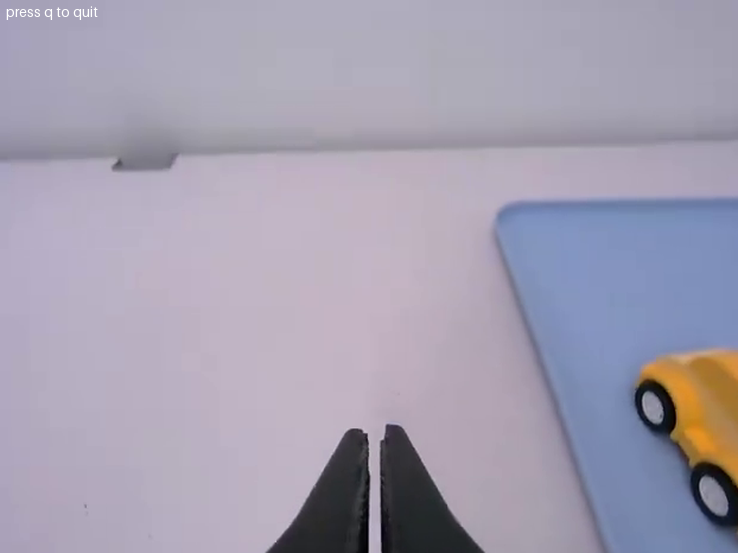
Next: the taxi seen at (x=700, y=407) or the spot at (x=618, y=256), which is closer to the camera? the taxi seen at (x=700, y=407)
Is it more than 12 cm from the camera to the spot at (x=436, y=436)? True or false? true
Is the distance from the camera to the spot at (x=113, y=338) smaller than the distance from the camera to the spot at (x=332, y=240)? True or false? true
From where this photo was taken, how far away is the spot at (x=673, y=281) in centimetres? 34.9 cm
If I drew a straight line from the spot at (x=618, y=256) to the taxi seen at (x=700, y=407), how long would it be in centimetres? 16.9 cm
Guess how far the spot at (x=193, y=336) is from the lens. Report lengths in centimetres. 32.4 cm
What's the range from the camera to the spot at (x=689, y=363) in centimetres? 23.9 cm
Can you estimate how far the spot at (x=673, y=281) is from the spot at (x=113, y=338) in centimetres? 41.2 cm
